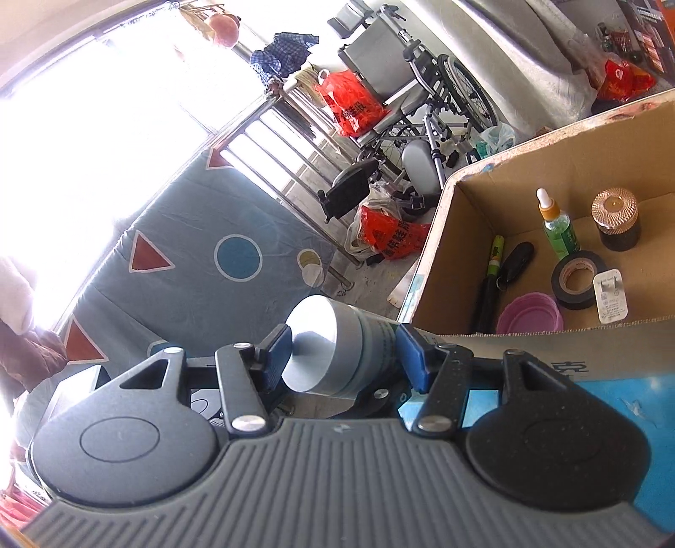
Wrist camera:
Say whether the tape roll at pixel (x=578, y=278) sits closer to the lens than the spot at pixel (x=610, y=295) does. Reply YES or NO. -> NO
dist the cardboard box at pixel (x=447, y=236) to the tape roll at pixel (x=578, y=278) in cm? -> 16 centimeters
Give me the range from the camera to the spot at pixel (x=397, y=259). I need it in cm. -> 157 centimeters
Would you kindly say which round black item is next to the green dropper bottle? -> A roll of black tape is next to the dropper bottle.
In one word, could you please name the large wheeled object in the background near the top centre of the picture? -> Wheelchair
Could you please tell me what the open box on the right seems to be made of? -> It seems to be made of cardboard.
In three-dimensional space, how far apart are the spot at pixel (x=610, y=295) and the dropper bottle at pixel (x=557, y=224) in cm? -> 11 centimeters
